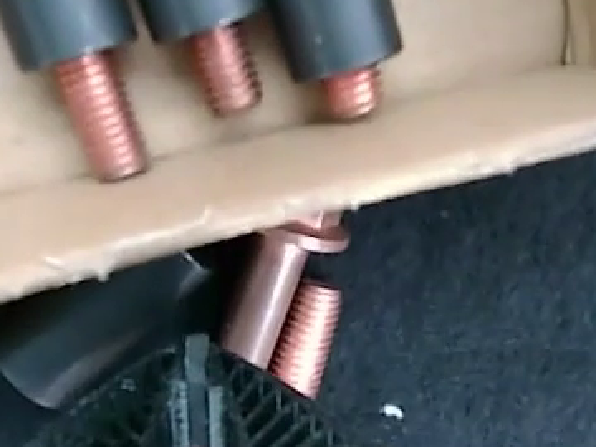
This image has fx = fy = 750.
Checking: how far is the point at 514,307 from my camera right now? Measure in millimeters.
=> about 162 millimeters
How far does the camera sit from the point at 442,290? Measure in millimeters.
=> about 158 millimeters
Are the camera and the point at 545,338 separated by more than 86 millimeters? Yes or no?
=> yes
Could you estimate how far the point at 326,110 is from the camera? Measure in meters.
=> about 0.14 meters
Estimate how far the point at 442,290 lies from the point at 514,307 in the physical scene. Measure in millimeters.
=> about 17 millimeters
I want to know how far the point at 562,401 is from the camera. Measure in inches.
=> about 7 inches
